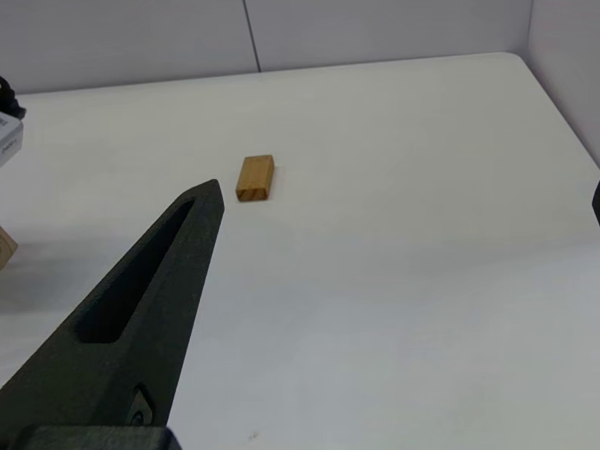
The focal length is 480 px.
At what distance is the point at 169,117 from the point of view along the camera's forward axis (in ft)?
2.09

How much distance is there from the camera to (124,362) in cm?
7.8

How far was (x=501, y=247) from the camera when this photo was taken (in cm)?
36.2

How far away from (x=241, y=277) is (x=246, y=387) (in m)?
0.10

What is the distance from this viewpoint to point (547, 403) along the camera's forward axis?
0.26m

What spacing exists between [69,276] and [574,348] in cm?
38.9

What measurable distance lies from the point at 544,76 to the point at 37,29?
2.210 ft

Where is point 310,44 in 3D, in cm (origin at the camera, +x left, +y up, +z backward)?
(-1.6, 25.0, -66.2)

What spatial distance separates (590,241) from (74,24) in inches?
26.77

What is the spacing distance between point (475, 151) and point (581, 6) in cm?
18.1

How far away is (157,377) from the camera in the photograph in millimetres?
89

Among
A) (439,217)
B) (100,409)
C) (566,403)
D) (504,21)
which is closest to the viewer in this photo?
(100,409)

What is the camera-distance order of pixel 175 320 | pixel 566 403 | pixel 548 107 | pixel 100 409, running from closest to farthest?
pixel 100 409
pixel 175 320
pixel 566 403
pixel 548 107

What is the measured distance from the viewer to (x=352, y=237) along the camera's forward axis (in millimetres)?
401

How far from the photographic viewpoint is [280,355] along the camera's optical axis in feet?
1.06

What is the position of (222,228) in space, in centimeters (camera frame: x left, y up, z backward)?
(6.6, -0.3, -43.9)

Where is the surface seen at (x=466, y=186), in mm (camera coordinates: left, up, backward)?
(-154, 35, -429)

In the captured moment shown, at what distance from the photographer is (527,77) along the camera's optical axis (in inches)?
22.67

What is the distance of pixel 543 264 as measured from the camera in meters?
0.34

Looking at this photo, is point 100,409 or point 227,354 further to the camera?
point 227,354

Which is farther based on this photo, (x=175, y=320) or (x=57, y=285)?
(x=57, y=285)

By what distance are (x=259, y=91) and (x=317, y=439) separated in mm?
491

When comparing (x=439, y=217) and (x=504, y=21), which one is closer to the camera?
(x=439, y=217)
